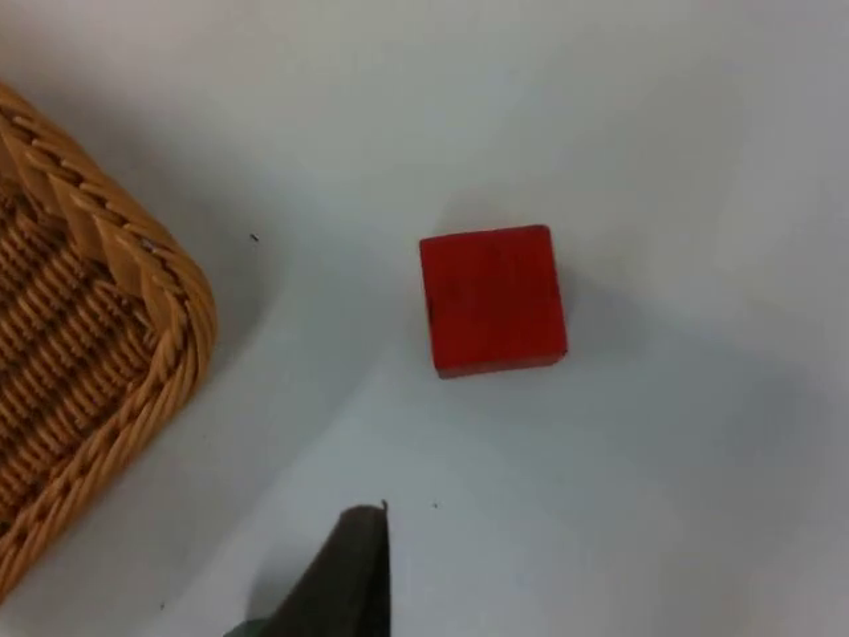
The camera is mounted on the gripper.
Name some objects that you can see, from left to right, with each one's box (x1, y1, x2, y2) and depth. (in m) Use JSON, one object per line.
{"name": "brown wicker basket", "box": [0, 84, 216, 600], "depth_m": 0.338}
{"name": "red cube", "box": [419, 226, 568, 378], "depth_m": 0.293}

